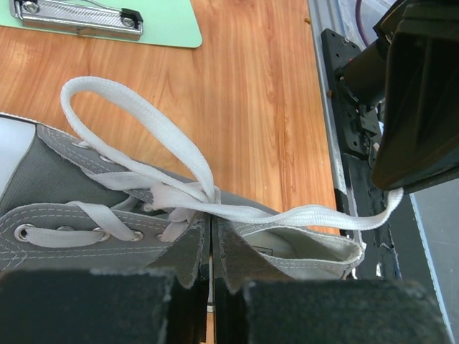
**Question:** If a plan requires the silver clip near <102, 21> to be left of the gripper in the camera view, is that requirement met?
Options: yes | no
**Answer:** yes

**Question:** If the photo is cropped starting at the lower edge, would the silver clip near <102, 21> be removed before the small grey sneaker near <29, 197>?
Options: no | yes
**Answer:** no

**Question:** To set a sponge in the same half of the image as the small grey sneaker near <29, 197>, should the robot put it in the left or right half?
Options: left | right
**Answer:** left

